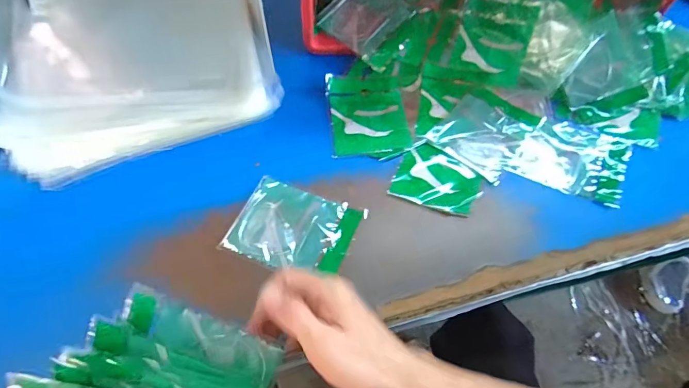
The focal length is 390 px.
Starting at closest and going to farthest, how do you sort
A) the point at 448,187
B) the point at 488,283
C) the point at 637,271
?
1. the point at 488,283
2. the point at 448,187
3. the point at 637,271

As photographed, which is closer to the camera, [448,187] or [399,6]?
[448,187]

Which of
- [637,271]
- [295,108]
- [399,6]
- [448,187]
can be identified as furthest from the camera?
[637,271]

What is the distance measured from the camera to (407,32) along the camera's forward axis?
0.597m

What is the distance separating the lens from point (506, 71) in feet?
1.889

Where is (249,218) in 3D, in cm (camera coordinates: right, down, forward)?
(-11.1, 2.9, 45.8)

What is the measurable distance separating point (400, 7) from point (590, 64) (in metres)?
0.292

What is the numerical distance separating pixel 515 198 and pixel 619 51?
0.982 ft

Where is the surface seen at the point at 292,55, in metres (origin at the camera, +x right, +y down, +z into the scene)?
(-0.079, -0.210, 0.598)

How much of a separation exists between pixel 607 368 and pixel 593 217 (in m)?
0.832

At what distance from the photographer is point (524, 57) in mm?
580

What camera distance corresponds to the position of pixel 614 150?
0.512 m

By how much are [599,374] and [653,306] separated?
0.945ft

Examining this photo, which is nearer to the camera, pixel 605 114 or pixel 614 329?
pixel 605 114

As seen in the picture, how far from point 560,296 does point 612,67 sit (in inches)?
31.41

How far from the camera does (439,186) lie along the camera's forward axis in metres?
0.485

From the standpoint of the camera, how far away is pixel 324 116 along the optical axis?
1.777ft

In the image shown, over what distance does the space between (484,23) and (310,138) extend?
31.8cm

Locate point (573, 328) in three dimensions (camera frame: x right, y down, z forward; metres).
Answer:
(0.655, 0.385, 1.122)

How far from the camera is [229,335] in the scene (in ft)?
1.068

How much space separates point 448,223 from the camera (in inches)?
17.67

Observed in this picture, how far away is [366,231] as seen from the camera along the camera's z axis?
454 mm
